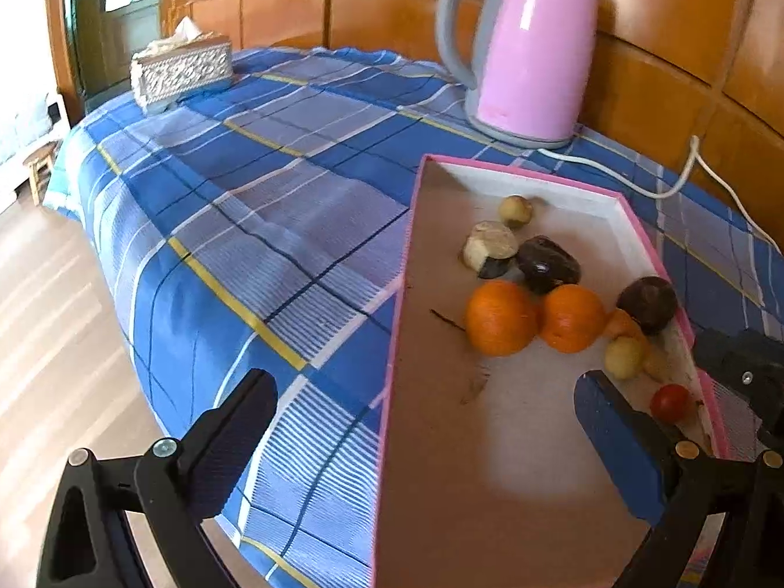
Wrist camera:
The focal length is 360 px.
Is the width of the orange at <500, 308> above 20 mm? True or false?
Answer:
true
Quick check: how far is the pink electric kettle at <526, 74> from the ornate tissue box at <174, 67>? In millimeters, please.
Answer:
The distance from the pink electric kettle at <526, 74> to the ornate tissue box at <174, 67> is 502 mm.
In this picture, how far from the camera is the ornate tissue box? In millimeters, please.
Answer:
The z-distance from the camera to the ornate tissue box is 380 mm.
